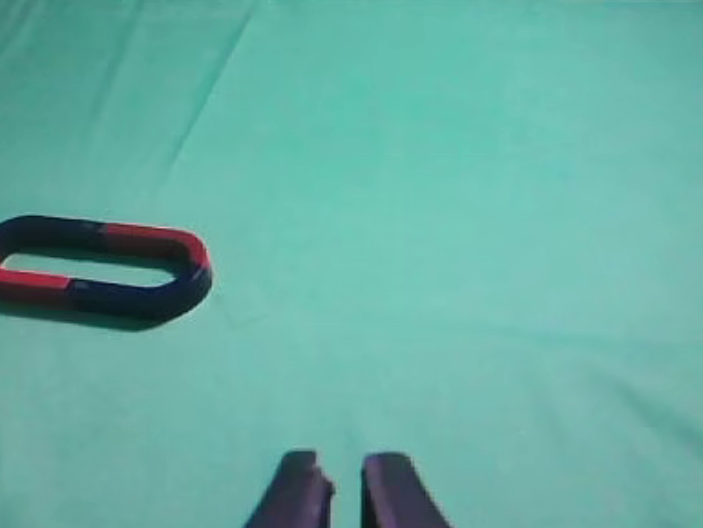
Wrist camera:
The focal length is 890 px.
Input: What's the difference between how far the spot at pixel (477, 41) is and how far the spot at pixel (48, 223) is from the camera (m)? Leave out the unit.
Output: 0.129
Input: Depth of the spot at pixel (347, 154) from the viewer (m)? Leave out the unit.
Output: 0.644
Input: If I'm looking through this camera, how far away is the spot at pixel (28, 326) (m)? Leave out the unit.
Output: 0.553
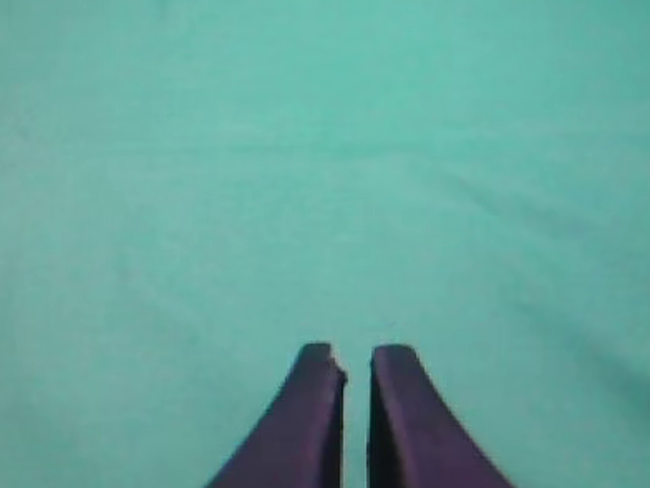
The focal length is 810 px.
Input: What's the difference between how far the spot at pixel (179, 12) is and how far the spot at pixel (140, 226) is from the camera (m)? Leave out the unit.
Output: 0.148
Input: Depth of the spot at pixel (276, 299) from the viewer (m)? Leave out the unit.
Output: 0.319
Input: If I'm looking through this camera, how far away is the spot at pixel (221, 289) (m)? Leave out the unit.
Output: 0.325
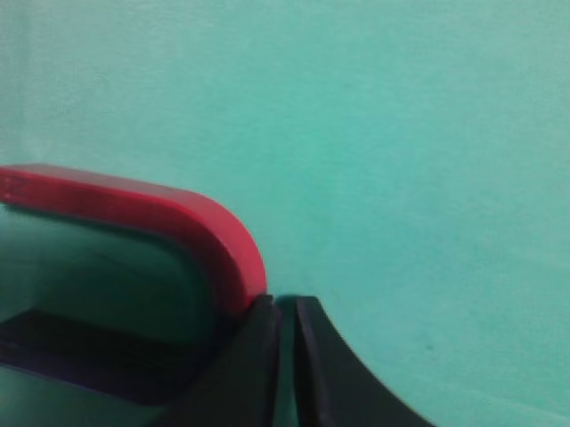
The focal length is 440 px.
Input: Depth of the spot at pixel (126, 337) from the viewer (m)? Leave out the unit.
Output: 0.125
